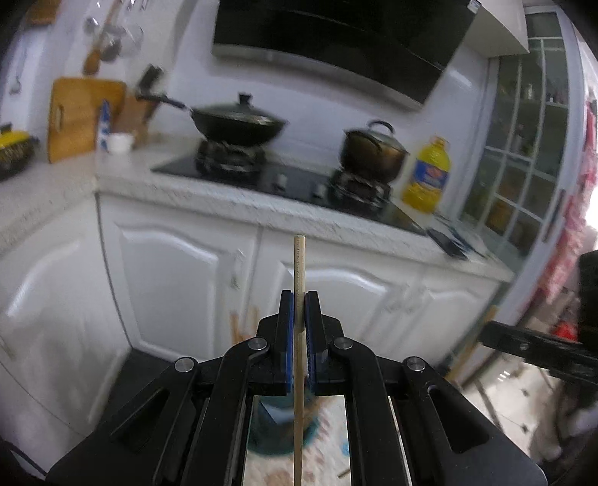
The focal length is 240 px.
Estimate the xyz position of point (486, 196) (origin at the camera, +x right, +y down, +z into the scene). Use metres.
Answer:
(0.883, -0.216, 0.830)

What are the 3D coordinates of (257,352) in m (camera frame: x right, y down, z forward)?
(-0.014, 0.037, 0.073)

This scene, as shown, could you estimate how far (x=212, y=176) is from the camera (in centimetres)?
52.3

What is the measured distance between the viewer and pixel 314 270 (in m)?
0.557

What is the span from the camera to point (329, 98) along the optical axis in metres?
0.847

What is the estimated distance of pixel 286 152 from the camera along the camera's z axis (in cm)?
95.2

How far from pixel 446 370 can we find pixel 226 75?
1.588 m

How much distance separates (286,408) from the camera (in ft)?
0.880

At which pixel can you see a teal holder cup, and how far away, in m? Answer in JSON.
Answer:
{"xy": [279, 432], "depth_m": 0.231}

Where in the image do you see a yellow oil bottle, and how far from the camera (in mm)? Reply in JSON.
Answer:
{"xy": [428, 175], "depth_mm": 860}

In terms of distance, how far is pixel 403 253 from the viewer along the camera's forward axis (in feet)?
1.699

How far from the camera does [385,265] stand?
560mm

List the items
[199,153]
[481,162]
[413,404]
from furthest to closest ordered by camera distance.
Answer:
[481,162], [199,153], [413,404]

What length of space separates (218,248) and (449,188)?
115.2 centimetres

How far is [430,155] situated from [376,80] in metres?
0.389

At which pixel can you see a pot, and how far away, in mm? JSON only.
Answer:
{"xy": [373, 150], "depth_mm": 623}

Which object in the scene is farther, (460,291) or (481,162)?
(481,162)

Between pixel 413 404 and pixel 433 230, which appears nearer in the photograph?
pixel 413 404

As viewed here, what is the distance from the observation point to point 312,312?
3.90 inches

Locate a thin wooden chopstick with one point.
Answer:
(299, 268)

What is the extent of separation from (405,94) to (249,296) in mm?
934

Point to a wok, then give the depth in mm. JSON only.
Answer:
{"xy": [239, 125], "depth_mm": 571}
